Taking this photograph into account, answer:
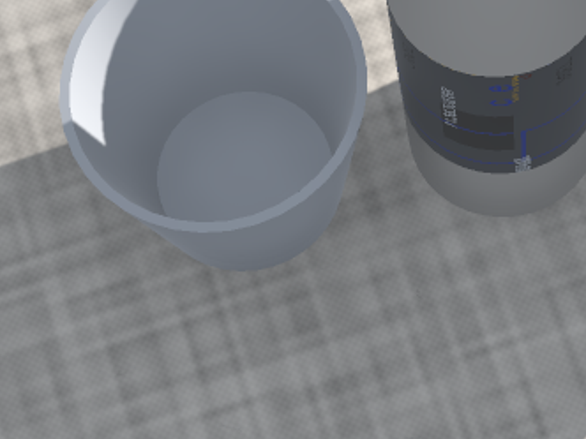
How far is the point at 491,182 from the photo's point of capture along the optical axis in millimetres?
675

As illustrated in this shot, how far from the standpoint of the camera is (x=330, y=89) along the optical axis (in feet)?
2.249

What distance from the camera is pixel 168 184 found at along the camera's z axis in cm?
71.5

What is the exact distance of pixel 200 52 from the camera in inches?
27.53

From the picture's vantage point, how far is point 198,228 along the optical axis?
0.630m

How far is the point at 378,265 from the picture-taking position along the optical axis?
70.3cm

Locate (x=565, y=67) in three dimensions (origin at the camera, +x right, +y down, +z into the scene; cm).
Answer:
(7.3, -4.1, 60.5)

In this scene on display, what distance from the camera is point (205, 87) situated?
28.18 inches

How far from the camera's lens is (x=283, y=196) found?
710 mm

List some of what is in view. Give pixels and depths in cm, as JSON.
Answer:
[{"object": "cup", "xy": [217, 103], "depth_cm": 72.2}]

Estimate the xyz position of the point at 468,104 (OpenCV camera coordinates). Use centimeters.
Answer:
(4.8, -3.1, 61.8)
